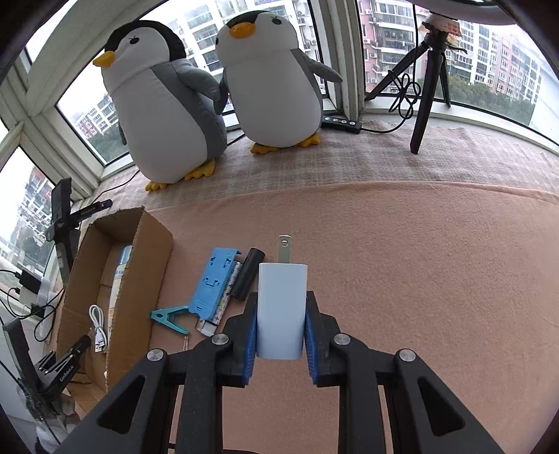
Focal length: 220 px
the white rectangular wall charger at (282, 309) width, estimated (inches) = 0.9
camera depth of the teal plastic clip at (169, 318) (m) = 0.204
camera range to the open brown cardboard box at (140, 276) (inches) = 7.6
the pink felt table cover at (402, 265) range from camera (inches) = 7.2
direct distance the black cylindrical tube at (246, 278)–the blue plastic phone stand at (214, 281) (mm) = 34
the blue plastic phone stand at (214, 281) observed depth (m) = 0.204
